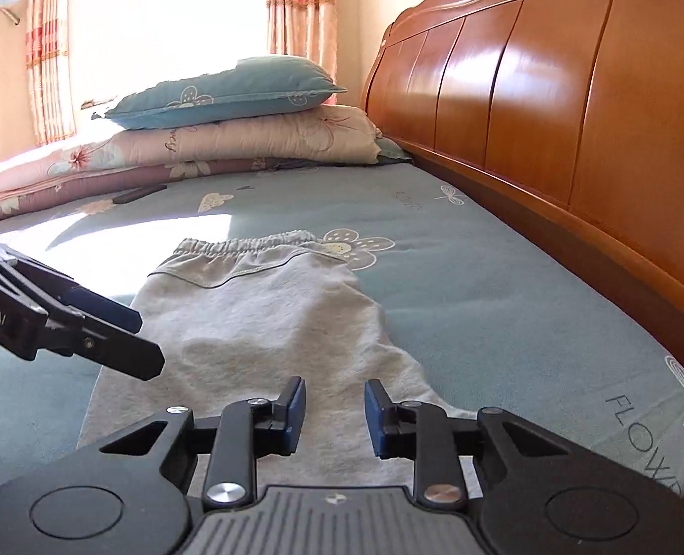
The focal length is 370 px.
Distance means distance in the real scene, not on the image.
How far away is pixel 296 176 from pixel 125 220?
1.460 ft

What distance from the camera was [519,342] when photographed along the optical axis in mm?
298

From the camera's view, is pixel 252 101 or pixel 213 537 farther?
pixel 252 101

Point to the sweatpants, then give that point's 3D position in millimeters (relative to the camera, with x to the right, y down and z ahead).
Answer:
[270,318], at (-56, 32, 281)

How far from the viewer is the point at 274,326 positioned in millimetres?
274

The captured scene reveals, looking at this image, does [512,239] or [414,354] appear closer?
[414,354]

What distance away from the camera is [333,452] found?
0.627 ft

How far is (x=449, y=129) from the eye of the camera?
2.691 ft

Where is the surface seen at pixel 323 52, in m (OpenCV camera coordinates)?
(-0.125, -1.555, 2.202)

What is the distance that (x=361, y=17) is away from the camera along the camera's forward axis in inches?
84.68

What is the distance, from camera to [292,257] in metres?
0.364

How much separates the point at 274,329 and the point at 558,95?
1.739ft

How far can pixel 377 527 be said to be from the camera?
46 millimetres

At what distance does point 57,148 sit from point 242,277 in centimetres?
107.5

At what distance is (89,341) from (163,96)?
1008mm

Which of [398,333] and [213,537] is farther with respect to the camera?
[398,333]

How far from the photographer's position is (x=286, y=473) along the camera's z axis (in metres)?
0.178

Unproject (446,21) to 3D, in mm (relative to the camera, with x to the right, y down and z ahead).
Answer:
(302, -753, 853)
